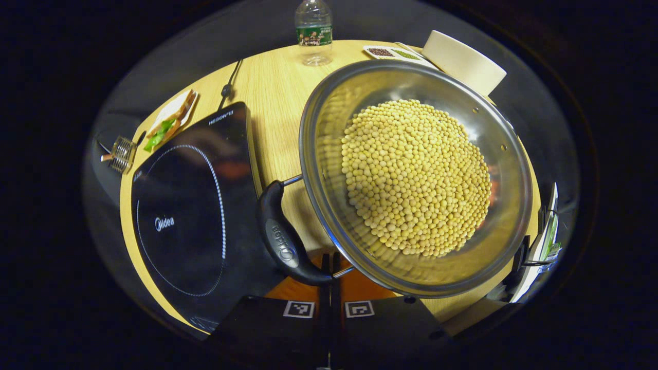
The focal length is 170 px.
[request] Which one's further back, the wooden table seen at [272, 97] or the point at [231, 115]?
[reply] wooden table seen at [272, 97]
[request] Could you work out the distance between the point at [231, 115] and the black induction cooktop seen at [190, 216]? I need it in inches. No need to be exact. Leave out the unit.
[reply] 5
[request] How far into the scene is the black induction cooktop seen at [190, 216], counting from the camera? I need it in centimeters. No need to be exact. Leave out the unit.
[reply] 11
